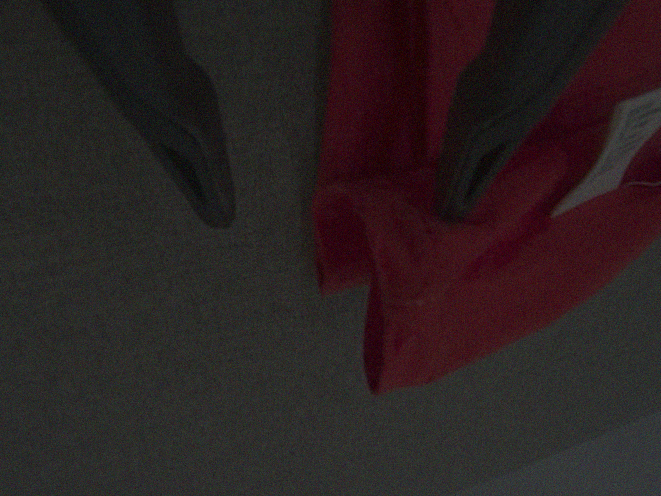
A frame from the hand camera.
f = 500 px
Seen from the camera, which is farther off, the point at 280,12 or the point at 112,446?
the point at 112,446

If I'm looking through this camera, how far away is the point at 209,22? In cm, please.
~10.4cm

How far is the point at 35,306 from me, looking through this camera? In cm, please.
~12.9cm

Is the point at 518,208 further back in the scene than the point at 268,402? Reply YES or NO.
NO

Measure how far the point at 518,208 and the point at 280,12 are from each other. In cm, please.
~7.0cm

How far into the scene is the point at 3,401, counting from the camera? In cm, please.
~14.6cm

